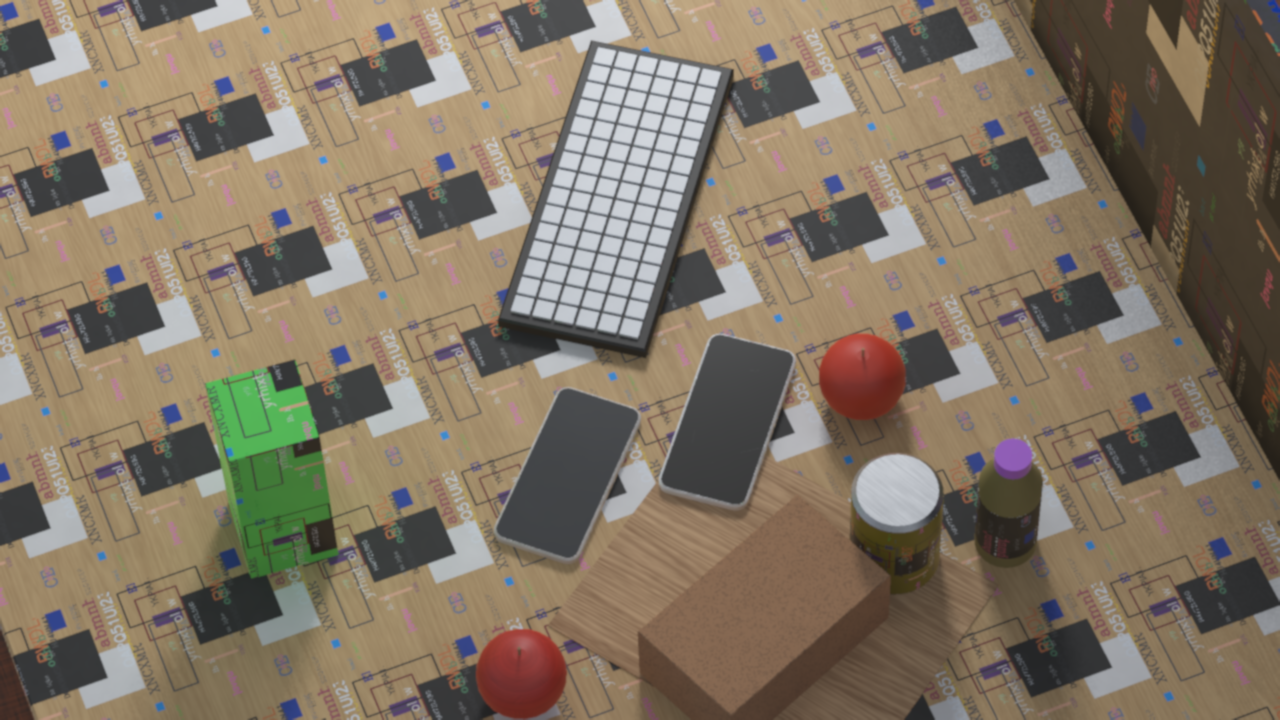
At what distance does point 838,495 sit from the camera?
378.5 centimetres

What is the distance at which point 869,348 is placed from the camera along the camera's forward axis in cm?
378.2

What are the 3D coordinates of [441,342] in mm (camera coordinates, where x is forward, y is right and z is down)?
(3873, -168, -15)

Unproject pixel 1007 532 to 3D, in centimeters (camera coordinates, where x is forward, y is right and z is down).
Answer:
(369.5, 29.7, 13.9)

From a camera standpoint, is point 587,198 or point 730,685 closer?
point 730,685

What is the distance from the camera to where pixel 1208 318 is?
3.818m

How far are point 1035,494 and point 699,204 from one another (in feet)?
1.485

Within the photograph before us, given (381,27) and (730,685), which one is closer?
(730,685)

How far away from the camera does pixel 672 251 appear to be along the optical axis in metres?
3.899

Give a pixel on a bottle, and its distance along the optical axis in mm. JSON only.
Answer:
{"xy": [1008, 506], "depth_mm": 3662}

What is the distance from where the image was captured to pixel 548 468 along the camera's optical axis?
12.452 feet

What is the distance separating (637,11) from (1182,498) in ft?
2.219

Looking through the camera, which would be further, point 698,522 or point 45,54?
point 45,54

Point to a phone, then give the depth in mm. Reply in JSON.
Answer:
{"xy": [567, 475], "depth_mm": 3791}

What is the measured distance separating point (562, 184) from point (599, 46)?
0.495ft

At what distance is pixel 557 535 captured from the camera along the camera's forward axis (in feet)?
12.340

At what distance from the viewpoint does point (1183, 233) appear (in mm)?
3805

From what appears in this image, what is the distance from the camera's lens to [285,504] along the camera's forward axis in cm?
367.4

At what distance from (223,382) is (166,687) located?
262mm
